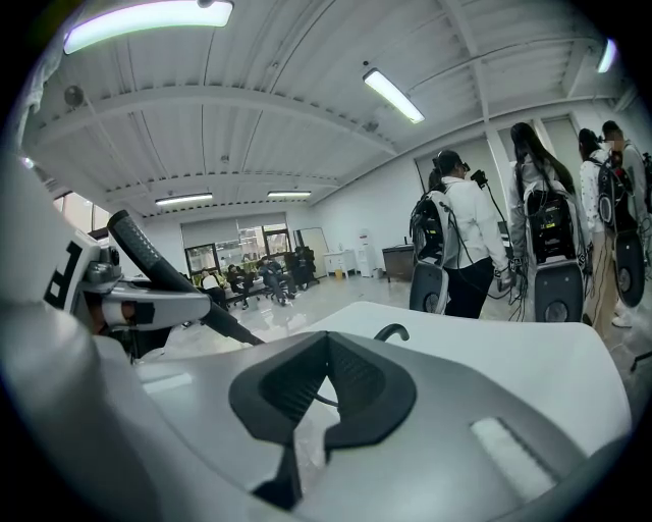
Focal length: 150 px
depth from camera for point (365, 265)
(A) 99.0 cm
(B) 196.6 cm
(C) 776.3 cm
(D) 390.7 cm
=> D
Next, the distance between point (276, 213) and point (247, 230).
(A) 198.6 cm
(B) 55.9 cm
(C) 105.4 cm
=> C
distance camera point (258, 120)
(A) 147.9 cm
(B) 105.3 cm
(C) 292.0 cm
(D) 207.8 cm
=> A
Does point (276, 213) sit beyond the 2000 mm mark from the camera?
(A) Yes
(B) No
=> A
